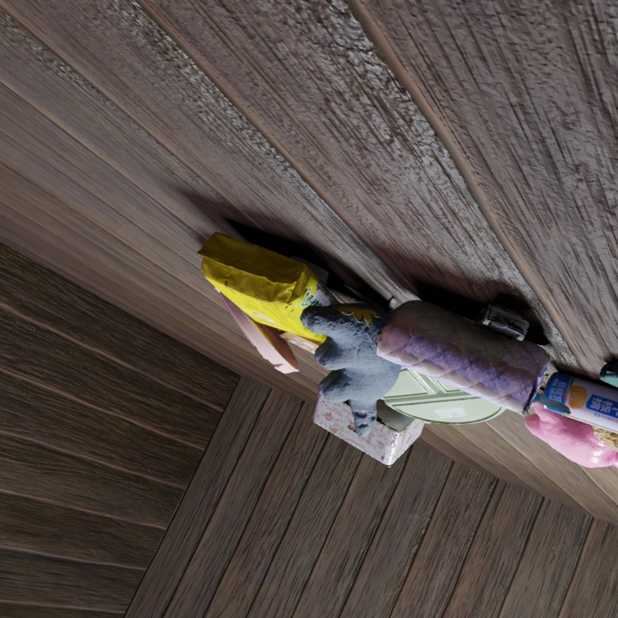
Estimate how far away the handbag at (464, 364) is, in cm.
94.3
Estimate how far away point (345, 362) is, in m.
1.079
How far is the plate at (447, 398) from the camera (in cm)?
125.7
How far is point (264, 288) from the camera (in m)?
1.067
